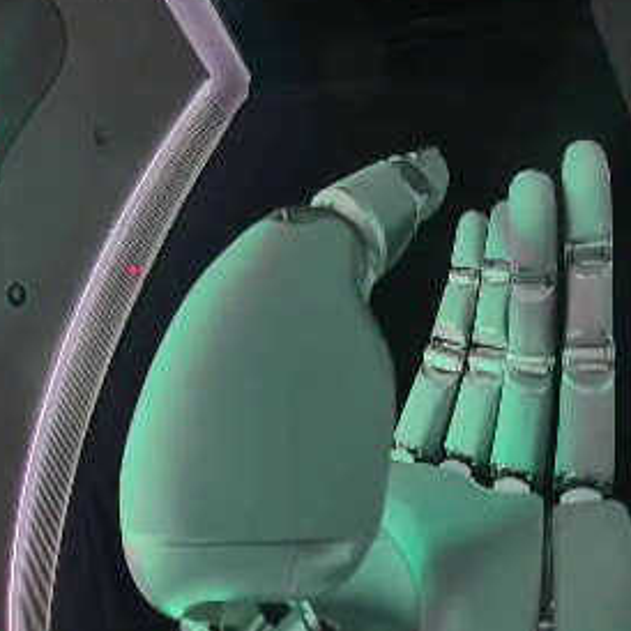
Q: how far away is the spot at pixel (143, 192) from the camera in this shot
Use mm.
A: about 1483 millimetres
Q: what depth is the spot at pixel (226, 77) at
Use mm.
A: about 1805 millimetres
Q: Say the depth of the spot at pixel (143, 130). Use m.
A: about 1.47 metres
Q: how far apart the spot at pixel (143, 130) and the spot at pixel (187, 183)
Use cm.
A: about 34 centimetres
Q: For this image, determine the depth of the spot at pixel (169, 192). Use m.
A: about 1.57 metres
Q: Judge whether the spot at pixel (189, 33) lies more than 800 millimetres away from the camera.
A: yes
